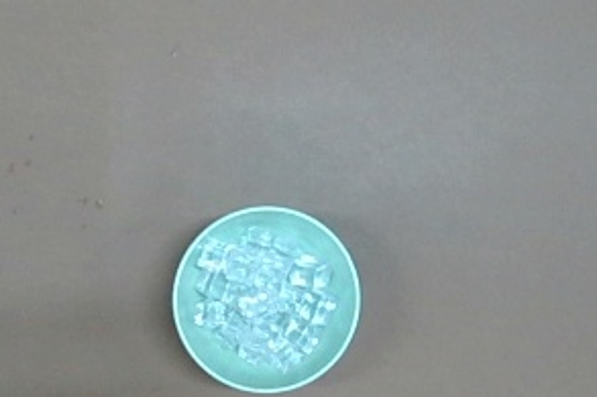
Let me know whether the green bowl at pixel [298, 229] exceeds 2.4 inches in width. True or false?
True.
